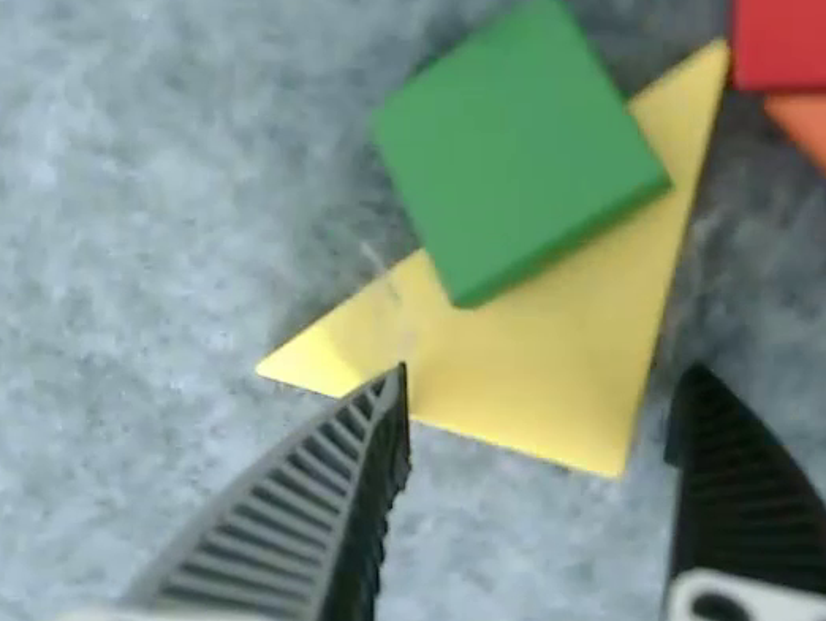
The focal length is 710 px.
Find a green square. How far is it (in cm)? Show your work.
Position in the image: (515, 143)
Edges: (406, 213), (613, 84)
Size in the image = √((613 - 406)² + (213 - 84)²) = 244 px
Actual size ≈ 3.8 cm
Distance = focal length · actual size / size in the image = 710 · 3.8 / 244 = 11.1 cm
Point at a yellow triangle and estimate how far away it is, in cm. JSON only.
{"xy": [535, 363], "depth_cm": 12.4}
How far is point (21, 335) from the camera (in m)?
0.158
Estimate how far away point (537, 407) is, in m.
0.125
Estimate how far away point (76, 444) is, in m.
0.162
